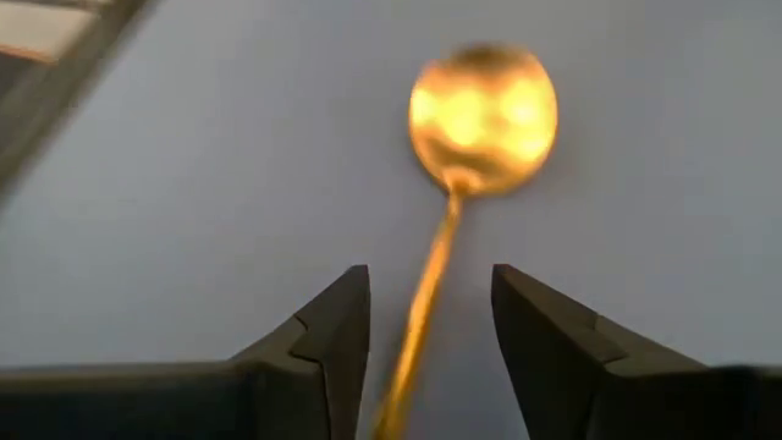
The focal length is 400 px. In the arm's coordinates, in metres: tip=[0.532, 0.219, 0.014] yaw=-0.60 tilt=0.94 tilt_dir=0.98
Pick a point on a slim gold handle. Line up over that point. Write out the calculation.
Slim gold handle: at (408, 359)
Where the gripper would land: (427, 291)
Error right in the image ≈ -0.006 m
Error up in the image ≈ -0.018 m
Image right, in the arm's axes = (cos(yaw), sin(yaw)) = (cos(-0.60), sin(-0.60)) = (0.825, -0.565)
Image up, in the arm's axes = (-sin(yaw), cos(yaw)) = (0.565, 0.825)
Move = error right × image right + error up × image up = -0.006 × (0.825, -0.565) + (-0.018) × (0.565, 0.825) = (-0.015, -0.011) m
Goal = tip + move = (0.532, 0.219) + (-0.015, -0.011) = (0.517, 0.208) m
Distance to move = √((-0.015)² + (-0.011)²) = 0.019 m
Lined up to begin with (within 0.02 m)? 0.019 < 0.02, so yes
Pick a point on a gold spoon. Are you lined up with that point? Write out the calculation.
Gold spoon: at (482, 98)
Where the gripper would land: (427, 291)
Error right in the image ≈ 0.018 m
Error up in the image ≈ 0.057 m
Image right, in the arm's axes = (cos(yaw), sin(yaw)) = (cos(-0.60), sin(-0.60)) = (0.825, -0.565)
Image up, in the arm's axes = (-sin(yaw), cos(yaw)) = (0.565, 0.825)
Move = error right × image right + error up × image up = 0.018 × (0.825, -0.565) + 0.057 × (0.565, 0.825) = (0.047, 0.037) m
Goal = tip + move = (0.532, 0.219) + (0.047, 0.037) = (0.579, 0.256) m
Distance to move = √(0.047² + 0.037²) = 0.060 m
Lined up (within 0.02 m)? 0.060 ≥ 0.02, so no
